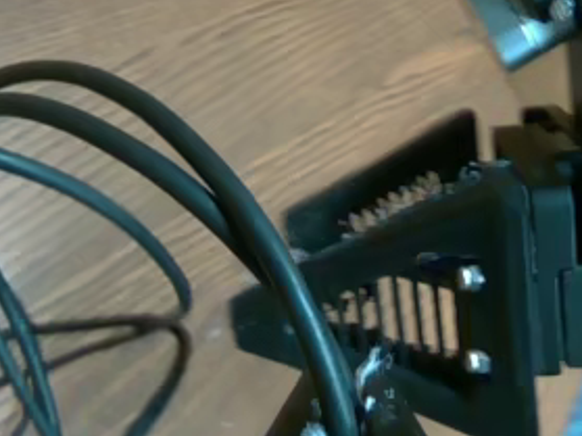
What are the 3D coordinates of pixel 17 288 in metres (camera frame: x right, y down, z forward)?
(-0.162, 0.041, 0.426)

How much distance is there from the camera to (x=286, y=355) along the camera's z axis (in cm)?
18.3

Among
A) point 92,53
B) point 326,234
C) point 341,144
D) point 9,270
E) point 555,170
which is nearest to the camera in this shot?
point 555,170

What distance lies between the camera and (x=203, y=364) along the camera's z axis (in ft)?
1.603

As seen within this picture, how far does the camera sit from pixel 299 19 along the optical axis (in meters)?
0.660

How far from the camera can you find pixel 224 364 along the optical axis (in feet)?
1.638

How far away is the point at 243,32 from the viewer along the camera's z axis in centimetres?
60.7

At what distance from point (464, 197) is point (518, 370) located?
1.67 inches

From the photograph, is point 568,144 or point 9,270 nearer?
point 568,144

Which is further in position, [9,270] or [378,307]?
[9,270]

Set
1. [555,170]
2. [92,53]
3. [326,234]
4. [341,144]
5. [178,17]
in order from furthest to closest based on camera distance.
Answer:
[341,144] → [178,17] → [92,53] → [326,234] → [555,170]

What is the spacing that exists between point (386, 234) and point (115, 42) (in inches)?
16.14

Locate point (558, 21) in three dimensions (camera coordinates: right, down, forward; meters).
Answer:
(0.067, -0.049, 0.161)

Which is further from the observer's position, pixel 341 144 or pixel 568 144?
pixel 341 144

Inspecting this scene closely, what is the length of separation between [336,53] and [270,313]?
1.762ft

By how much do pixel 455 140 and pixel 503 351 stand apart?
90mm

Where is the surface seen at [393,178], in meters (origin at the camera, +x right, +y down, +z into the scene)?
(0.036, -0.014, 0.232)

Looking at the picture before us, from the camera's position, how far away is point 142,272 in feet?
1.573

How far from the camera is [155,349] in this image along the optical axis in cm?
47.0

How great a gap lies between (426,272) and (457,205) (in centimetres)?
1.9

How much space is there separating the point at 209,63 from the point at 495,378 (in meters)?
0.458

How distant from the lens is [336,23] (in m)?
0.694

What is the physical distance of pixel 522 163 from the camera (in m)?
0.163
